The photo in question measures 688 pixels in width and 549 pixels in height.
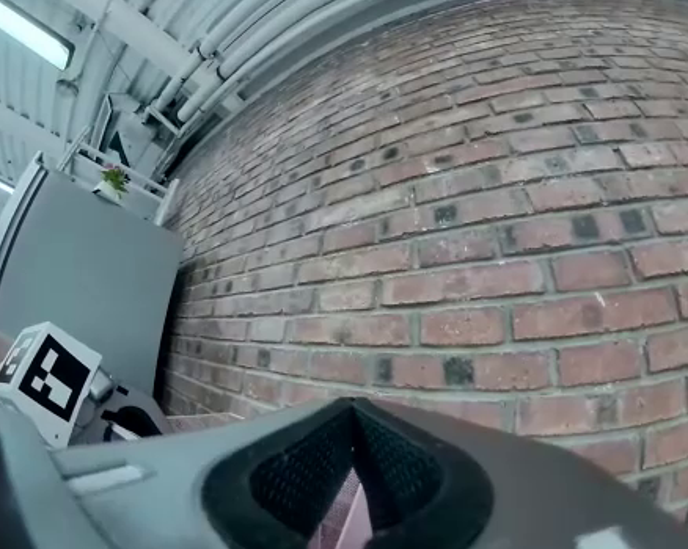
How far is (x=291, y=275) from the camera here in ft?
1.616

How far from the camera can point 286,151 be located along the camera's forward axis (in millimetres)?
704

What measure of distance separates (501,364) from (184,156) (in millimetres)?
2528

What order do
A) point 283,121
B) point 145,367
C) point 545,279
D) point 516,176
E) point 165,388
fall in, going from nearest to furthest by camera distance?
1. point 545,279
2. point 516,176
3. point 145,367
4. point 165,388
5. point 283,121

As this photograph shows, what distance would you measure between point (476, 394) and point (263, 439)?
0.935 feet

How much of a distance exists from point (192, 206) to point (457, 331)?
1264 mm

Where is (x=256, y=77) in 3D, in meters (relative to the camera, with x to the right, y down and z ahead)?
(-0.609, -1.369, 1.329)

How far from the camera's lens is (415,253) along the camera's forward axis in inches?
14.29

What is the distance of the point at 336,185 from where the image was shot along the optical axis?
0.515 metres

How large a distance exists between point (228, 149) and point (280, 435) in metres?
1.339

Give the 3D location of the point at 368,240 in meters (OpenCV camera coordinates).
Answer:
(0.043, -0.061, 0.419)

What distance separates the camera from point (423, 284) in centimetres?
33.9

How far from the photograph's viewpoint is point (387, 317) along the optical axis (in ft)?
1.151

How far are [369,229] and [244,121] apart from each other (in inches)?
47.08

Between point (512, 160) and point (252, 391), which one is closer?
point (512, 160)

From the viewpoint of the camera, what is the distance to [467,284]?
305 millimetres

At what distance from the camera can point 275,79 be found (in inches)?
47.00

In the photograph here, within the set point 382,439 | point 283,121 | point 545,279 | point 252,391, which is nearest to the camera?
point 382,439

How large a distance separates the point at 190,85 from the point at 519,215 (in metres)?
1.813

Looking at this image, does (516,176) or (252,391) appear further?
(252,391)

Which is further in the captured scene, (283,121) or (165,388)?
(283,121)

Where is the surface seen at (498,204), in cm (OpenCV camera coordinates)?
(23.4, -10.8, 31.5)

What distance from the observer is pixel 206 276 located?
710mm
